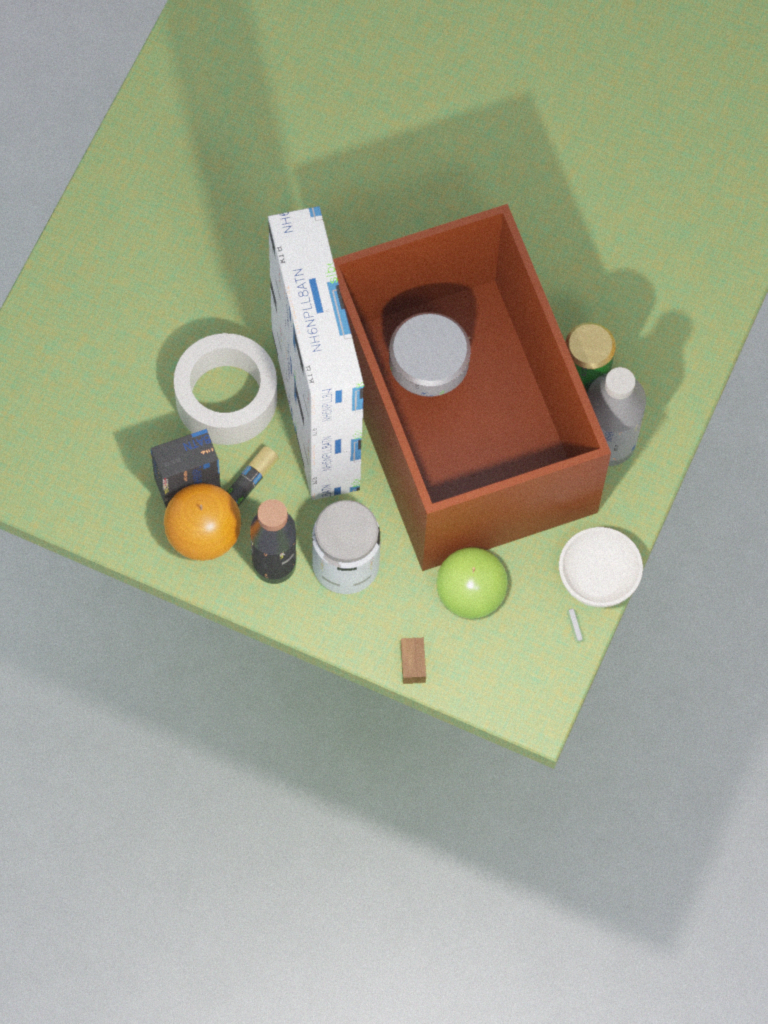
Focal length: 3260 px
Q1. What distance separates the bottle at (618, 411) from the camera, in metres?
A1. 3.39 m

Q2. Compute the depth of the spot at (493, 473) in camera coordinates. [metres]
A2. 3.50 m

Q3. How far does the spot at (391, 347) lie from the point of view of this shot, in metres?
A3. 3.42 m

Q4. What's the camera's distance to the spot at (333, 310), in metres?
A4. 3.25 m

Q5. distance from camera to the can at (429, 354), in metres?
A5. 3.42 m

